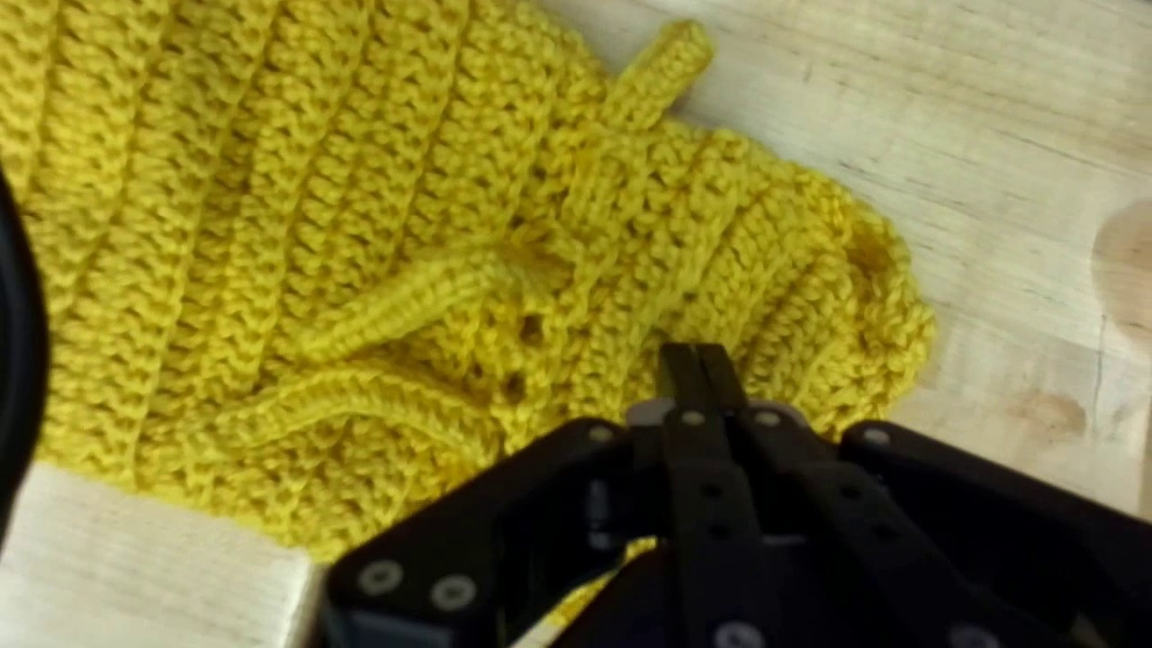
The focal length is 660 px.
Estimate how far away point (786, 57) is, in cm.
18.8
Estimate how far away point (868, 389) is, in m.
0.179
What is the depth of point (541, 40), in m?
0.170
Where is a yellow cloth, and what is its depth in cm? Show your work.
Position in the image: (390, 226)
Edges: (44, 279), (911, 279)
Size in the image = 911 - 44 = 867 px
True size ≈ 22.6 cm
Depth = focal length × true size / size in the image = 660 × 22.6 / 867 = 17.2 cm
